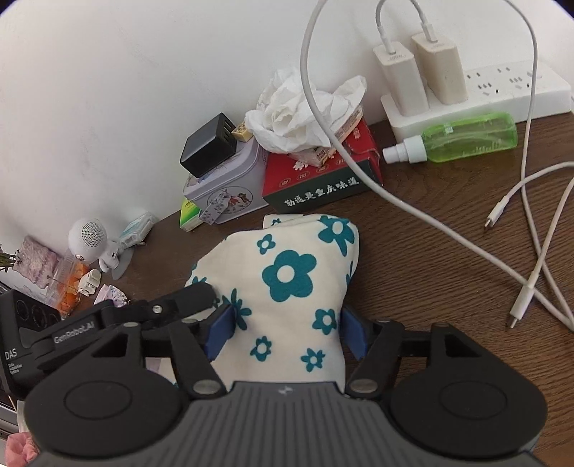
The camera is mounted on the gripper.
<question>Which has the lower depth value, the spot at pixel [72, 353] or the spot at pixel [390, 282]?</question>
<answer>the spot at pixel [72, 353]</answer>
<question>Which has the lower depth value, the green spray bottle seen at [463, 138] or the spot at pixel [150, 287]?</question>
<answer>the green spray bottle seen at [463, 138]</answer>
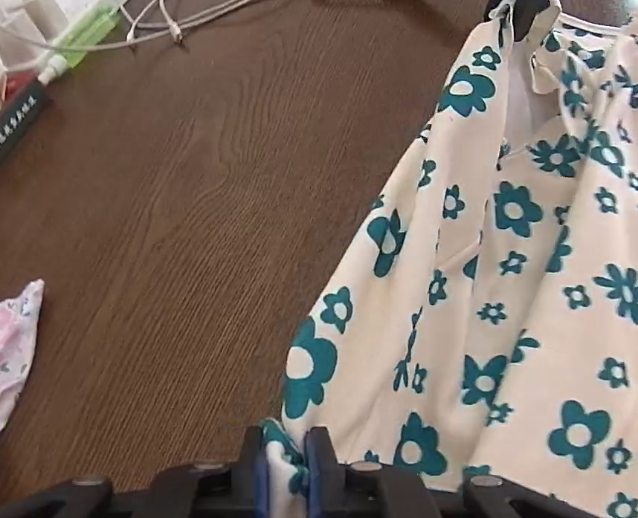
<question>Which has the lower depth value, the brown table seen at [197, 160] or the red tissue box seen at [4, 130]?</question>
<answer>the brown table</answer>
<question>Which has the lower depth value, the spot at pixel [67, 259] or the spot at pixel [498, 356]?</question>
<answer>the spot at pixel [498, 356]</answer>
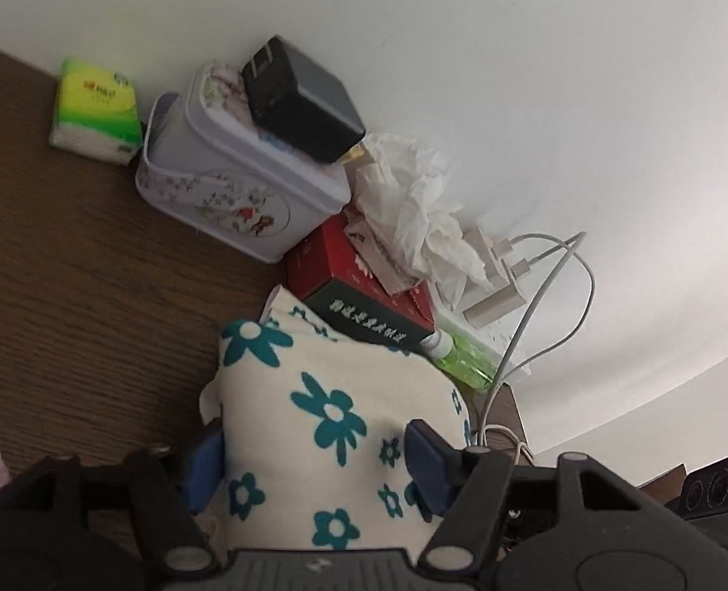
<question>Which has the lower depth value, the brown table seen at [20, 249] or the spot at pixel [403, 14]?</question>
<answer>the brown table seen at [20, 249]</answer>
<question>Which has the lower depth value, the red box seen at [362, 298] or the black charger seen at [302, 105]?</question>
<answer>the black charger</answer>
